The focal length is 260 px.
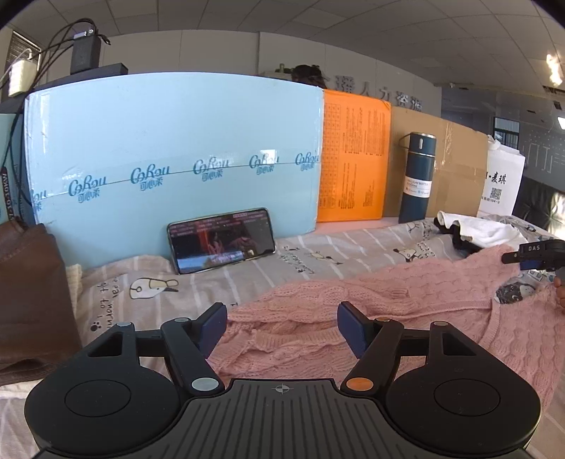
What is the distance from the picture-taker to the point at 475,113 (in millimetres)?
4461

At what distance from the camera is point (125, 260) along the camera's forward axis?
0.312 metres

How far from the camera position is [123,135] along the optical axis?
10.58 inches

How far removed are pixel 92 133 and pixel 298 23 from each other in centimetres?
406.2

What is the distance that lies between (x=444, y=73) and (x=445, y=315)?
19.017 feet

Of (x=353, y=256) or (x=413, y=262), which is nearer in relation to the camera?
(x=413, y=262)

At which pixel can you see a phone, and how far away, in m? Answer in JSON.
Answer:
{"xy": [222, 238], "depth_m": 0.383}

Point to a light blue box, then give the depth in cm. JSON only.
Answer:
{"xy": [170, 152], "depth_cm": 31.4}

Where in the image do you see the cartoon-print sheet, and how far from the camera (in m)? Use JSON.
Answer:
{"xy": [148, 286], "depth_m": 0.293}

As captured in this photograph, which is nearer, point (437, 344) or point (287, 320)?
point (437, 344)

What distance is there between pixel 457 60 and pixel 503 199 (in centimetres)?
424.4

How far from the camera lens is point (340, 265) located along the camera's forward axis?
0.364 m

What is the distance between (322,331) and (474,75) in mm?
5656

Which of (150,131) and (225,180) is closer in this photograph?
(150,131)

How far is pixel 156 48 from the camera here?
2784 millimetres

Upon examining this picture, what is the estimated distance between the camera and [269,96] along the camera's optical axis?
14.41 inches

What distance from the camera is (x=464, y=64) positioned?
295.0cm

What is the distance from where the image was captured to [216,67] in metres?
3.283

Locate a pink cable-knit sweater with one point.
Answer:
[388, 311]

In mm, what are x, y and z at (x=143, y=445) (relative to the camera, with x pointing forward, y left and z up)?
(36, 29, -41)

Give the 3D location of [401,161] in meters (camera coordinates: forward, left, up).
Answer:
(0.578, -0.288, 0.199)
